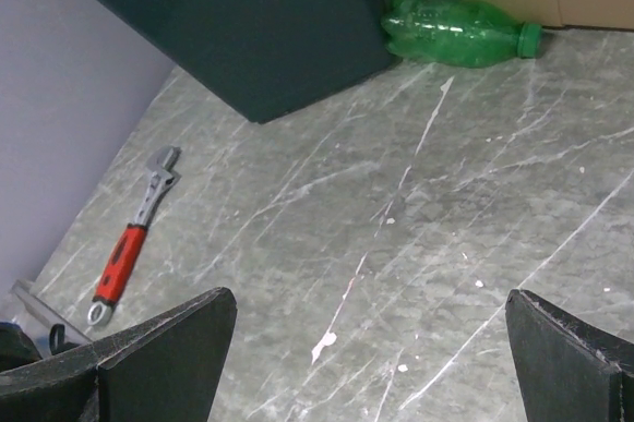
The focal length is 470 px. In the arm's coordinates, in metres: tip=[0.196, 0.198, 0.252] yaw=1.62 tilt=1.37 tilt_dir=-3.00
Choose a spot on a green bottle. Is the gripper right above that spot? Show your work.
Green bottle: pixel (457, 34)
Spot straight below the gripper: (524, 405)
Offset right in the picture ≈ -0.011 m
Offset up in the picture ≈ 0.349 m
Picture right, in the arm's axes = (cos(yaw), sin(yaw)) = (cos(1.62), sin(1.62)) = (-0.049, 0.999)
Picture up, in the arm's axes = (-sin(yaw), cos(yaw)) = (-0.999, -0.049)
Move = offset right × picture right + offset up × picture up = -0.011 × (-0.049, 0.999) + 0.349 × (-0.999, -0.049) = (-0.348, -0.028) m
Target = tip + move = (0.196, 0.198) + (-0.348, -0.028) = (-0.152, 0.170) m
Length of the move = √((-0.348)² + (-0.028)²) = 0.349 m
Lined up (within 0.02 m)? 0.349 ≥ 0.02, so no
